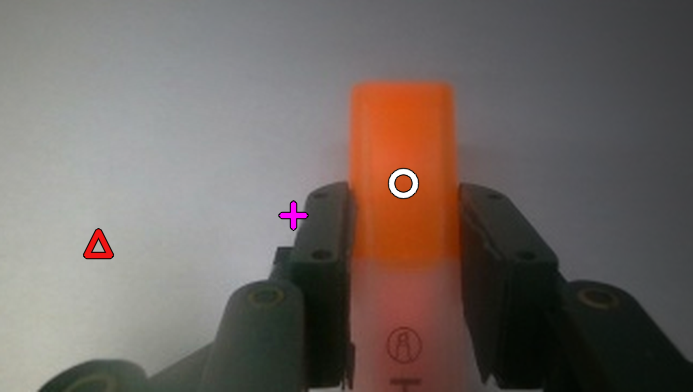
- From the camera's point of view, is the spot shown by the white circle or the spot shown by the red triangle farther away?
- The spot shown by the red triangle
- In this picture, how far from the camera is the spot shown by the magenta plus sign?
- 12.8 centimetres
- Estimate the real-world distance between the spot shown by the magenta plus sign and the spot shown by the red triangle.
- 5.4 centimetres
